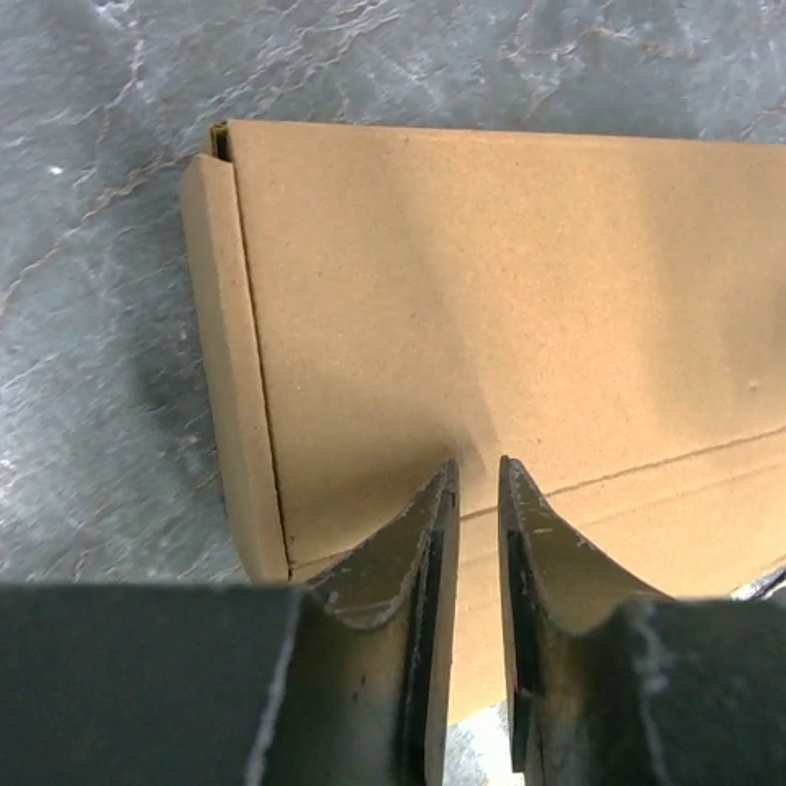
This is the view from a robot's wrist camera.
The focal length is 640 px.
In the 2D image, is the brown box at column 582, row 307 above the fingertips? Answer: yes
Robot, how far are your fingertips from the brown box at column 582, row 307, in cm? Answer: 5.1
